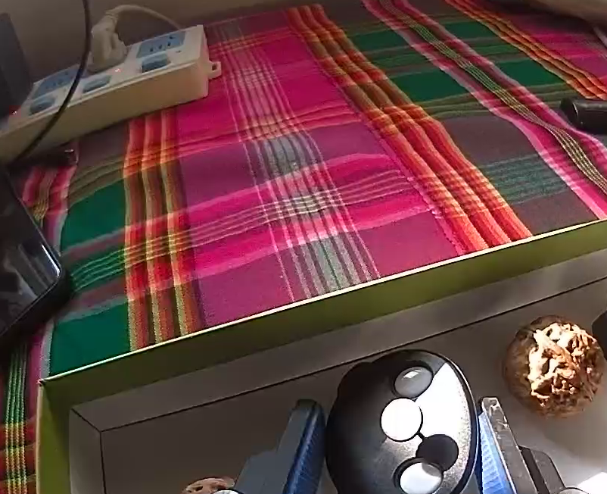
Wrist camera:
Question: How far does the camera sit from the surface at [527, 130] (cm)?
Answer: Around 21.2 centimetres

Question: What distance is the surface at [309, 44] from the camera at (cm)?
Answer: Around 31.8 centimetres

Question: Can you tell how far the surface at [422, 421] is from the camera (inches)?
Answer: Around 4.2 inches

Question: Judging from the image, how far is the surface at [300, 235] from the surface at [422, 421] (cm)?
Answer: Around 9.5 centimetres

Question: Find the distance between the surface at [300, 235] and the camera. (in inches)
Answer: Around 7.2 inches

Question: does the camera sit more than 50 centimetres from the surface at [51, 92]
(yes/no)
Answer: No

